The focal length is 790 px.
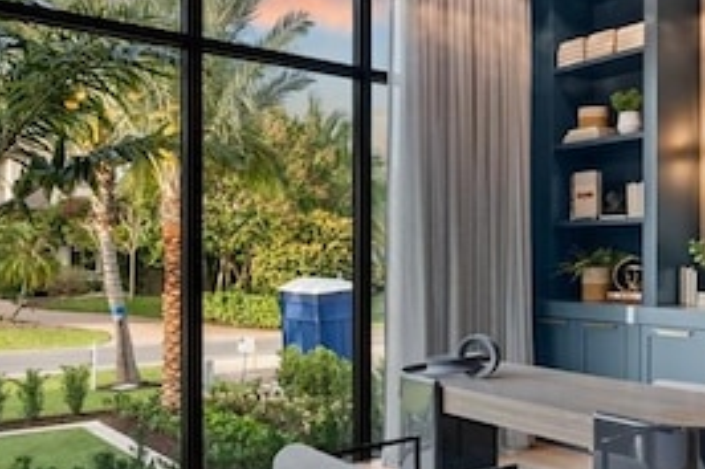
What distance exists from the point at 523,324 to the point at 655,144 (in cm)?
137

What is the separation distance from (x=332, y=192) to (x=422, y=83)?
0.81 m

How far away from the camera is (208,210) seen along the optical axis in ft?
14.0

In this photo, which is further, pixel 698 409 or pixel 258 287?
pixel 258 287

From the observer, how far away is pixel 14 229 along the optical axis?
3836mm

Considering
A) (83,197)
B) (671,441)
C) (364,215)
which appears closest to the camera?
(671,441)

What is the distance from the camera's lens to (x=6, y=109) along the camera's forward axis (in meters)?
3.84

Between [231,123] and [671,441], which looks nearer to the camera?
[671,441]

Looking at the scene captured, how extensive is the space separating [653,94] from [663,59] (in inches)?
8.6

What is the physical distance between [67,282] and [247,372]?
1021 millimetres

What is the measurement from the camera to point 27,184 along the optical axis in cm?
386

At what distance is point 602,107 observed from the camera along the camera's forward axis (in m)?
4.93

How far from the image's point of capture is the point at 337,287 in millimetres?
4707

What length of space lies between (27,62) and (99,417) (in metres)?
1.67

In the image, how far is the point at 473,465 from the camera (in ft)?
10.3

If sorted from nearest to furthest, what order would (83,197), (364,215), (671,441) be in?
1. (671,441)
2. (83,197)
3. (364,215)

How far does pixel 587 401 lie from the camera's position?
248cm

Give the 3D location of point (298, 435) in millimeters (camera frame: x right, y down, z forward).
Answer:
(-276, 1149, 4576)

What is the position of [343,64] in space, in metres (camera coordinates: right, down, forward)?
(-0.02, -0.98, 4.66)

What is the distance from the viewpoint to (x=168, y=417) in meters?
4.18

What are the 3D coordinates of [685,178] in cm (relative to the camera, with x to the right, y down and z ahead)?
(198, -33, 442)

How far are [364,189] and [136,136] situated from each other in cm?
129
